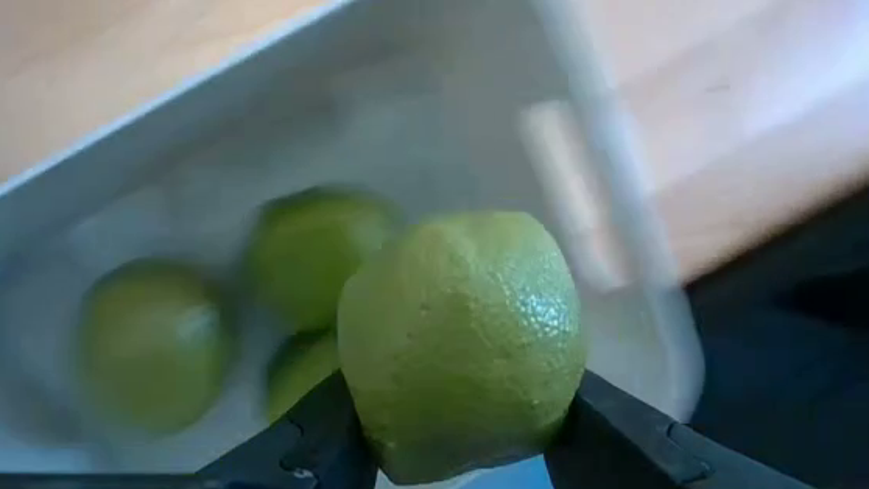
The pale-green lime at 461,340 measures 3.8cm across.
